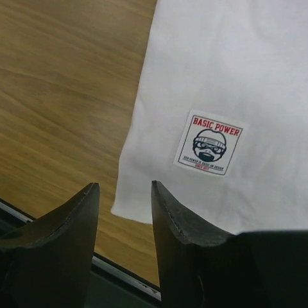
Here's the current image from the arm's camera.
distance gripper fingertips→the small square label at (209, 144)? No need to be exact.
=> 71 mm
